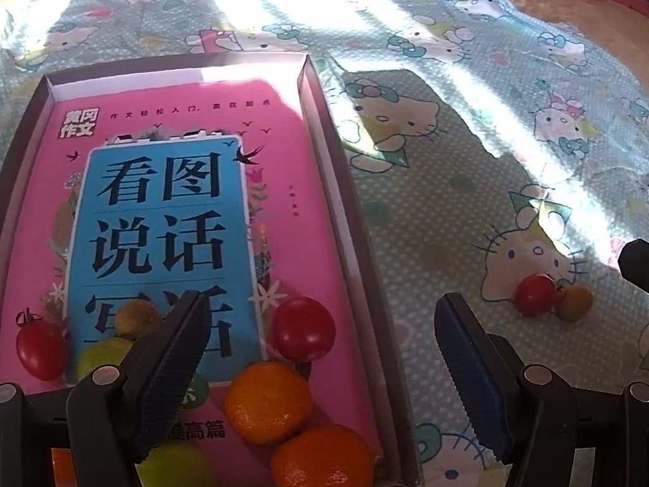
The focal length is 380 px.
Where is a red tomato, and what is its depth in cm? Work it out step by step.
Position in the image: (304, 330)
Endpoints: (271, 329), (335, 329)
Size in pixels = 335 - 271 = 64 px
Real size ≈ 3.0 cm
Distance from the camera = focal length · real size / size in pixels = 380 · 3.0 / 64 = 17.8 cm
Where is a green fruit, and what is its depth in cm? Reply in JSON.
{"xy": [177, 474], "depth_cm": 11.4}
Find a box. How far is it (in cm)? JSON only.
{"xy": [263, 103], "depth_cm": 28.1}
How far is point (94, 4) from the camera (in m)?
0.368
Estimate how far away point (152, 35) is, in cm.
33.8
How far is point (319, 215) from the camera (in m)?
0.232
